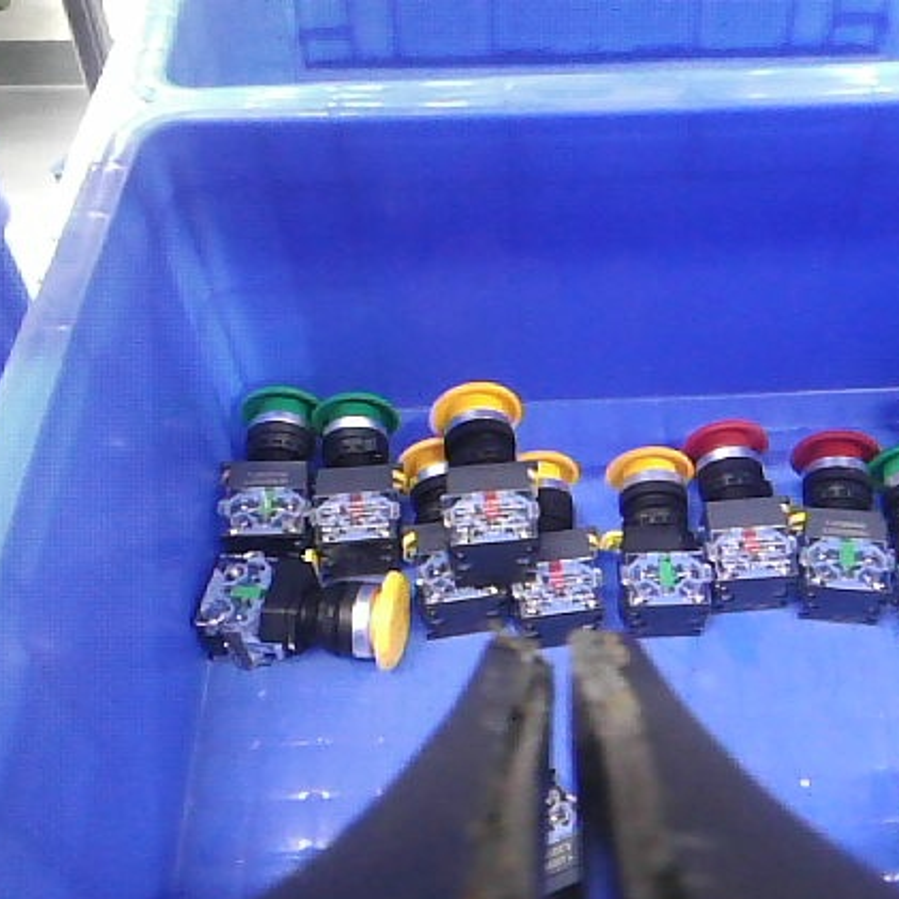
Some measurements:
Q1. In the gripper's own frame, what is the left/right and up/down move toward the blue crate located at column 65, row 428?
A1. left: 13.6 cm / down: 2.2 cm

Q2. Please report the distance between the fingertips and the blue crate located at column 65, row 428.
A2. 23.4 cm

